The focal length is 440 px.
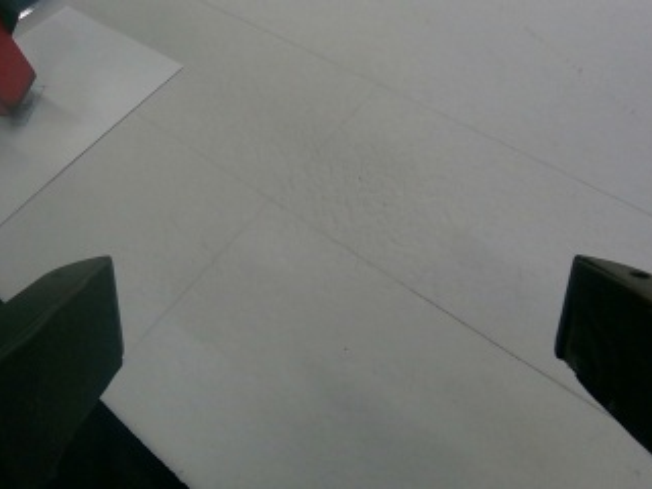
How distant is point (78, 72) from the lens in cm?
24.3

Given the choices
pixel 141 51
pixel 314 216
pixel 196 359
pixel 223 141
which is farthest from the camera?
pixel 141 51

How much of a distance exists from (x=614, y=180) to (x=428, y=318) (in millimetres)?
114

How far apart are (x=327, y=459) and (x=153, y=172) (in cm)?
15.0

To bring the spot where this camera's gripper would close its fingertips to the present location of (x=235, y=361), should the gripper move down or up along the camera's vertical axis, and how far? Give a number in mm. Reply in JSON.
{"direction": "down", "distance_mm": 39}

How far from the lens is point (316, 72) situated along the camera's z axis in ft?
0.796

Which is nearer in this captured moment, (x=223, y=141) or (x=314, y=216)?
(x=314, y=216)

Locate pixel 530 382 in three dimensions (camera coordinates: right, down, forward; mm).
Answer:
(75, 51, 168)

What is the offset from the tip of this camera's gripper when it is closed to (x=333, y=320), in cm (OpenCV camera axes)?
(0.1, 2.4, 6.4)

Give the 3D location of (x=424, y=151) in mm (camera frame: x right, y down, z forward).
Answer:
(47, -45, 217)

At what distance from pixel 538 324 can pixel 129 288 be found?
0.547ft

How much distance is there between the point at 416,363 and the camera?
170 millimetres

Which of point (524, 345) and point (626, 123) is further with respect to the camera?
point (626, 123)

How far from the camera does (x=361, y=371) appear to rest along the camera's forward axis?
168 mm

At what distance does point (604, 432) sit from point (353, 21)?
0.780ft

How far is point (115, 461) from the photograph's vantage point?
15.0 cm

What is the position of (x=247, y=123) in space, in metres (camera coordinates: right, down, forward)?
(-0.041, -0.062, 0.225)

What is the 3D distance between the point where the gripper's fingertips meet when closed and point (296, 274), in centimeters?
7.5

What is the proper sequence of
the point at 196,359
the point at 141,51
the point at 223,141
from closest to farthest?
the point at 196,359 < the point at 223,141 < the point at 141,51

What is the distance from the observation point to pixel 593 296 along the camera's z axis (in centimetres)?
8.6

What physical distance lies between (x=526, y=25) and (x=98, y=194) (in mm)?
253

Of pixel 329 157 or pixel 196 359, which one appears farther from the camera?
pixel 329 157

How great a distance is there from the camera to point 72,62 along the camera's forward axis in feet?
0.813

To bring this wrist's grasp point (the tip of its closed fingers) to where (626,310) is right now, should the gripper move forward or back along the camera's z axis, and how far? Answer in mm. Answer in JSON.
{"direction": "back", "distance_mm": 34}

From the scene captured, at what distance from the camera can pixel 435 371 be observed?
0.168 m

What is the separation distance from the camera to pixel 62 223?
7.75 inches
